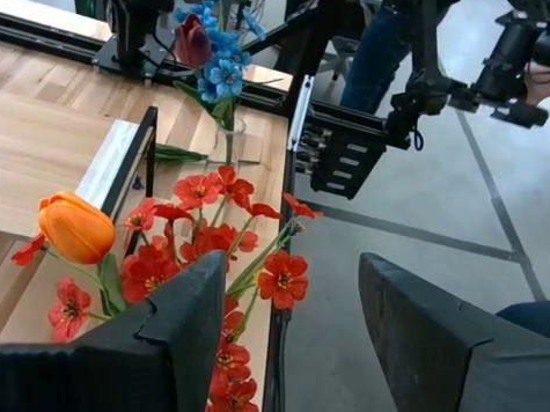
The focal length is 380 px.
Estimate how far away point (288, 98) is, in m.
0.797
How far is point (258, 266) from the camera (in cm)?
25.8
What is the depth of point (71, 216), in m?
0.199
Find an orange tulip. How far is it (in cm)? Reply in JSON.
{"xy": [77, 227], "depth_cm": 20.0}
